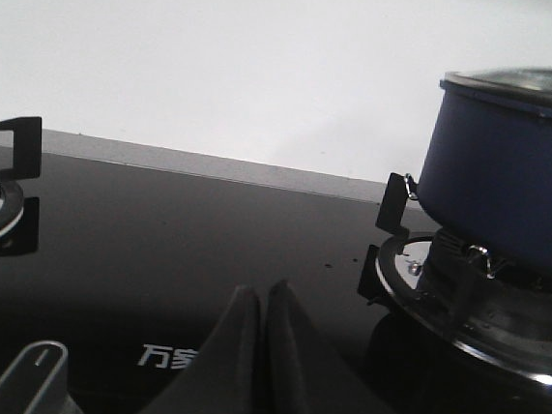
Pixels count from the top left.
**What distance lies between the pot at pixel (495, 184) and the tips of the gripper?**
The Euclidean distance from the gripper fingertips to the pot is 20.4 centimetres.

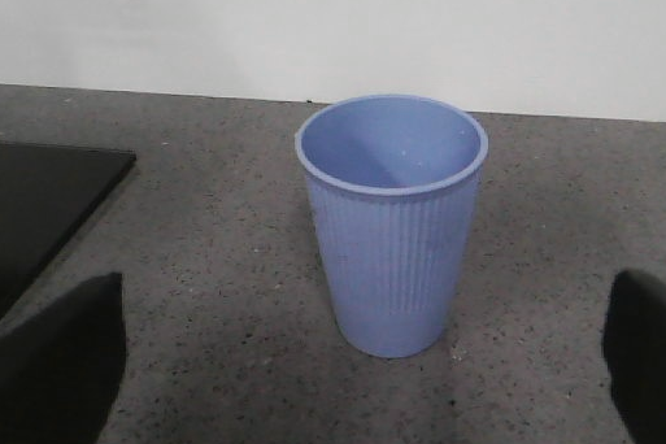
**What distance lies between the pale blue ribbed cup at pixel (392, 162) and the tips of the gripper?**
The Euclidean distance from the gripper fingertips to the pale blue ribbed cup is 20.3 centimetres.

